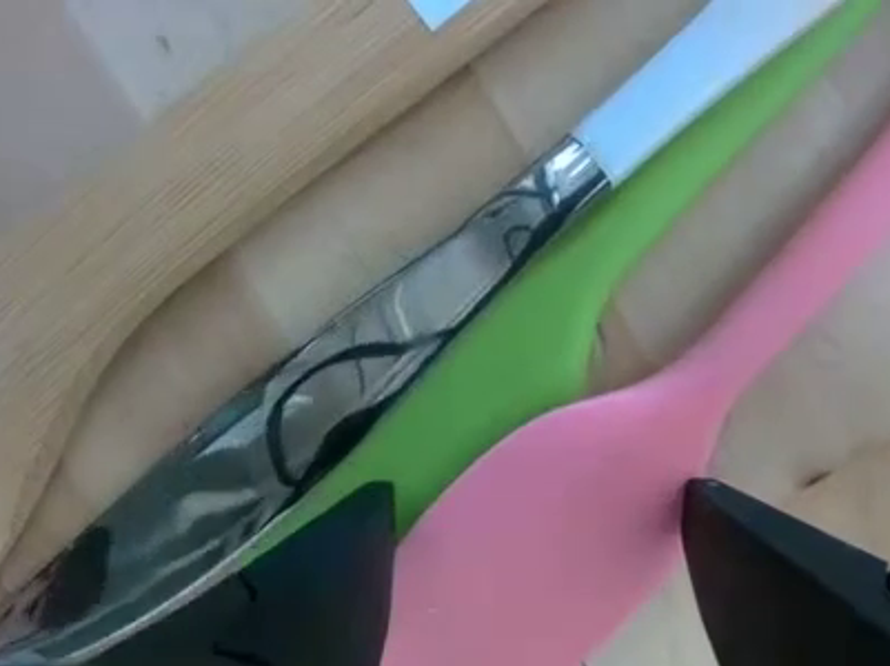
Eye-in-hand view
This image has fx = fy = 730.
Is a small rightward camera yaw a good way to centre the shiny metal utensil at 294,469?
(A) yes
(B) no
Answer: (B)
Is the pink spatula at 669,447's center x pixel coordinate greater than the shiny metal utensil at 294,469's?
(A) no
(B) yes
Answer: (B)
